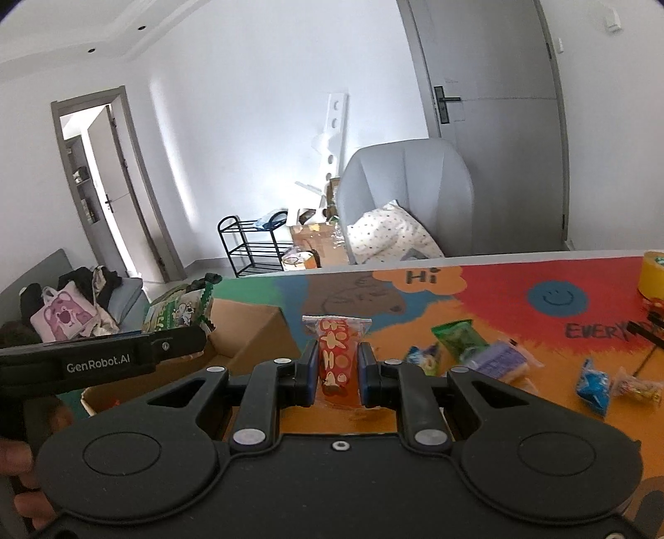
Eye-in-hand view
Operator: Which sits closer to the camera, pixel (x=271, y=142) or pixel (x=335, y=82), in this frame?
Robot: Pixel (x=335, y=82) is closer.
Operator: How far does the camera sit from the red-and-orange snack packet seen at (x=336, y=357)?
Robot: Estimated at 129 mm.
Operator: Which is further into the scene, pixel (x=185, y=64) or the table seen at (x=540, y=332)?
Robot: Pixel (x=185, y=64) is further.
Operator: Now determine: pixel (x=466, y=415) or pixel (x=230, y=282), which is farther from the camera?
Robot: The more distant is pixel (x=230, y=282).
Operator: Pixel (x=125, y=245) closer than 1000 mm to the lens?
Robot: no
